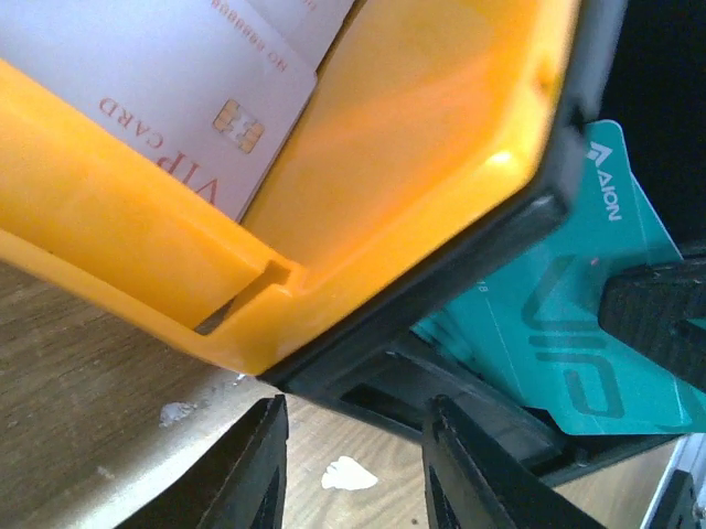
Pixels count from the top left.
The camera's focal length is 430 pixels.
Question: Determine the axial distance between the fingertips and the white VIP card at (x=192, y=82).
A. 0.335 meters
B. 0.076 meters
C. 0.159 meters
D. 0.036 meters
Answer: D

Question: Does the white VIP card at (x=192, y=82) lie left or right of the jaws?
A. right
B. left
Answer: B

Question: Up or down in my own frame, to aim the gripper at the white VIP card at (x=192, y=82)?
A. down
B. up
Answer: B

